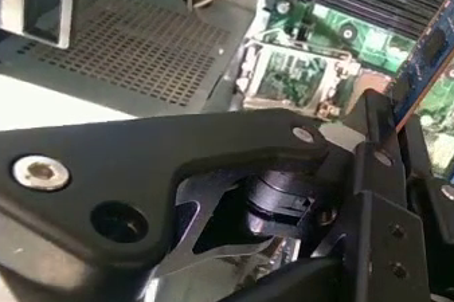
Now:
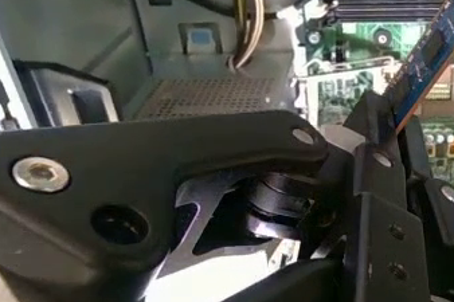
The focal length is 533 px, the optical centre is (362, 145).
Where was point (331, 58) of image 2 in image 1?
[292, 33]
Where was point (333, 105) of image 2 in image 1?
[276, 79]
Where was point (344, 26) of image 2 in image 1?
[316, 7]
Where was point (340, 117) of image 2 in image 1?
[279, 94]
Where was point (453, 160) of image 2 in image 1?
hidden
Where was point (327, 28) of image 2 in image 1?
[299, 3]
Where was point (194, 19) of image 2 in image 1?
out of view
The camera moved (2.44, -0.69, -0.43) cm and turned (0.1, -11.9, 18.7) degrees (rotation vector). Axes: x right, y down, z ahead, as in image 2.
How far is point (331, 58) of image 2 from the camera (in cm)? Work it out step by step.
Match in image 1: (292, 33)
Lens distortion: small
Corrected for the turn = (292, 33) rotated by (-0.1, 11.9, -18.7) degrees = (370, 46)
Disparity in x = 370 - 331 = 39 px
Pixels from centre = 370 - 362 = 8 px
Depth = (focal length * move right - pixels from centre * move ahead) / disparity = (533 * 2.44 - 8 * (-0.43)) / 39 = (1300.52 - (-3.44)) / 39 = 1303.96 / 39 = 33.4 cm
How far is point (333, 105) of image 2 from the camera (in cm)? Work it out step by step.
Match in image 1: (276, 79)
Lens distortion: small
Corrected for the turn = (276, 79) rotated by (-0.1, 11.9, -18.7) degrees = (369, 94)
Disparity in x = 369 - 333 = 36 px
Pixels from centre = 369 - 362 = 7 px
Depth = (focal length * move right - pixels from centre * move ahead) / disparity = (533 * 2.44 - 7 * (-0.43)) / 36 = (1300.52 - (-3.01)) / 36 = 1303.53 / 36 = 36.2 cm
